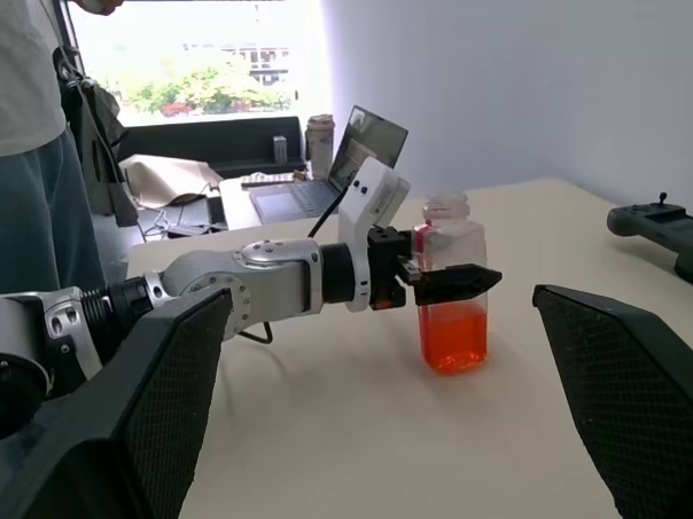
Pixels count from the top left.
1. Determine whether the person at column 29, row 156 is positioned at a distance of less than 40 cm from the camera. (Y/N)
N.
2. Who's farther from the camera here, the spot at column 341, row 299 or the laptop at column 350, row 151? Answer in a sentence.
Depth comparison of the spot at column 341, row 299 and the laptop at column 350, row 151: the farther is the laptop at column 350, row 151.
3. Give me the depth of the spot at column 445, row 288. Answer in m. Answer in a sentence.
In this image, the depth of the spot at column 445, row 288 is roughly 0.357 m.
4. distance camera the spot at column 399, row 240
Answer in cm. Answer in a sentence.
The depth of the spot at column 399, row 240 is 36.4 cm.
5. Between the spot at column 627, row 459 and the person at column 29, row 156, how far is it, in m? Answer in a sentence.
The vector from the person at column 29, row 156 to the spot at column 627, row 459 has a length of 0.939 m.
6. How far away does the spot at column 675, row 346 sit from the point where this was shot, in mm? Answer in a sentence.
From where the picture was taken, the spot at column 675, row 346 is about 70 mm away.
